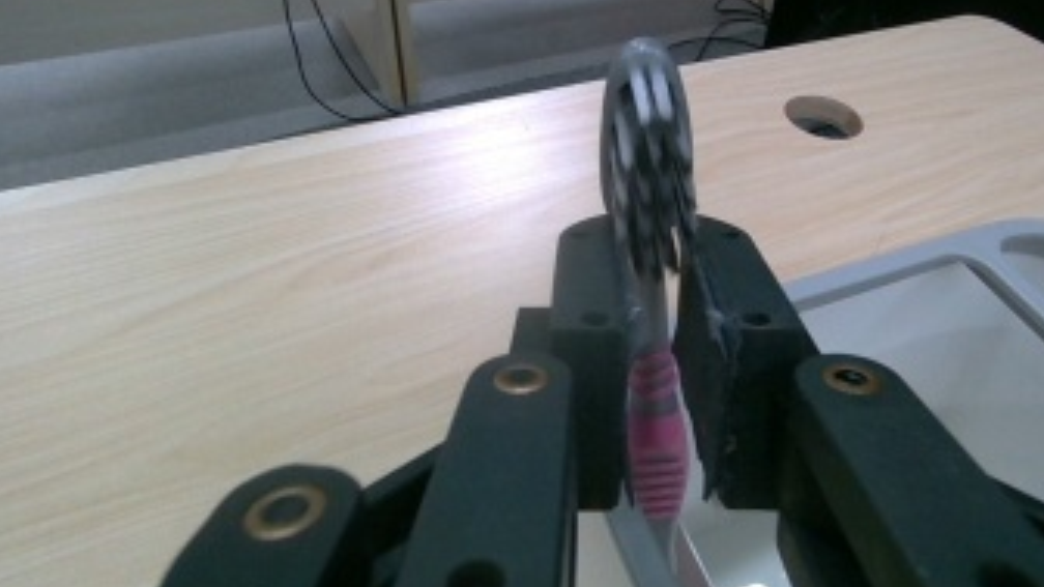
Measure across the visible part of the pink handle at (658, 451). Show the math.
Physical size ≈ 2.5 cm
Endpoints: (658, 352), (658, 517)
Size in the image = 517 − 352 = 165 px
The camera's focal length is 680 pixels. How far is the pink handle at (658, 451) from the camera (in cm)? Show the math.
Depth = focal length × physical size ÷ size in the image = 680 × 2.5 ÷ 165 = 10.3 cm
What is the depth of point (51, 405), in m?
0.241
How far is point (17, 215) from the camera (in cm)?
30.8
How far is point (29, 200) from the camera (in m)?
0.316
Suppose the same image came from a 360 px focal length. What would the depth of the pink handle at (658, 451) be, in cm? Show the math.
Depth = focal length × physical size ÷ size in the image = 360 × 2.5 ÷ 165 = 5.5 cm
